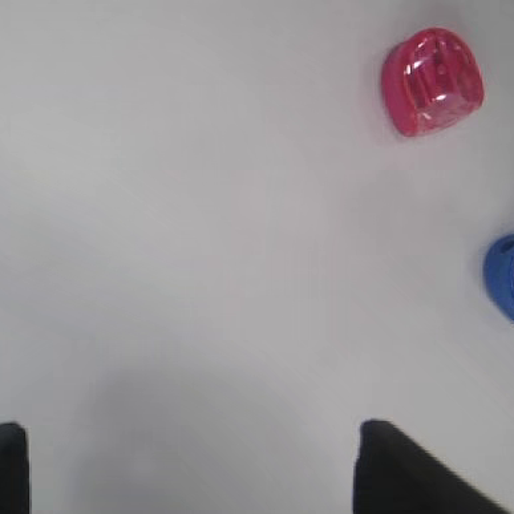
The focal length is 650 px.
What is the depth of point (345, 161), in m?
0.288
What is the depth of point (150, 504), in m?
0.290
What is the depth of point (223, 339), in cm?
28.7
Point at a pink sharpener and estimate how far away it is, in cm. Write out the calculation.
Pixel: (433, 86)
Endpoints: (411, 37), (448, 125)
Size in the image = √((448 - 411)² + (125 - 37)²) = 95 px
Real size ≈ 4.0 cm
Depth = focal length · real size / size in the image = 650 · 4.0 / 95 = 27.4 cm
